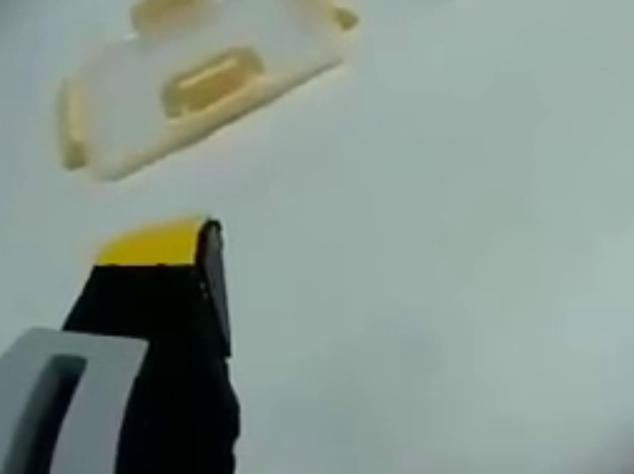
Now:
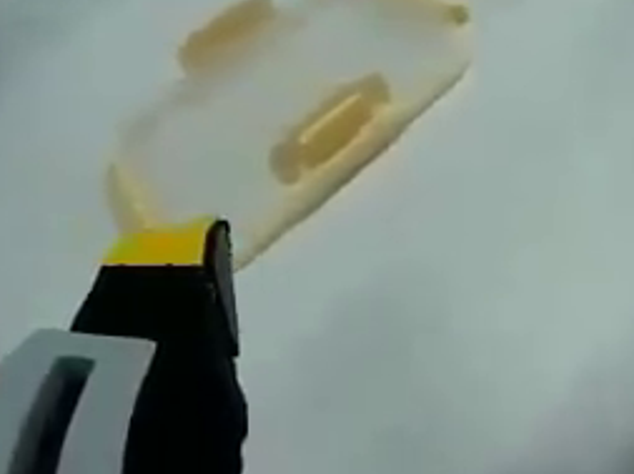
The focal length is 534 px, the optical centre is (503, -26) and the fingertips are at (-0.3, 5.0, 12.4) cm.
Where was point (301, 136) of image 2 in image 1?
[182, 83]
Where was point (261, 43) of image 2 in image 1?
[199, 16]
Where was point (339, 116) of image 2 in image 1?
[216, 75]
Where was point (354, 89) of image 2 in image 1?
[230, 56]
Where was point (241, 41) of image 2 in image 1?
[183, 11]
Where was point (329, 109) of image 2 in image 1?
[209, 67]
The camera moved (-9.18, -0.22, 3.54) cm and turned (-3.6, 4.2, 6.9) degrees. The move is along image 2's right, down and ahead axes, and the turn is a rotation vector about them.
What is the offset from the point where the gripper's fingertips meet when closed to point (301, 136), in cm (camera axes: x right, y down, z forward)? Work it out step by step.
Same point in image 1: (182, 83)
Lens distortion: too large to triangulate
Depth by eye ≈ 18.4 cm
Right of the camera ≈ -7.6 cm
Down from the camera ≈ 6.1 cm
Offset = (right, down, depth) - fingertips = (-7.6, 6.1, 18.4) - (-0.3, 5.0, 12.4) = (-7.3, 1.1, 6.0) cm
Between the fingers? no
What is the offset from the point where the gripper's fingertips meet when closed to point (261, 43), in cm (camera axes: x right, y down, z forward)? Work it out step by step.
Same point in image 1: (199, 16)
Lens distortion: too large to triangulate
Depth by eye ≈ 26.6 cm
Right of the camera ≈ -13.1 cm
Down from the camera ≈ 3.8 cm
Offset = (right, down, depth) - fingertips = (-13.1, 3.8, 26.6) - (-0.3, 5.0, 12.4) = (-12.8, -1.2, 14.2) cm
Between the fingers? no
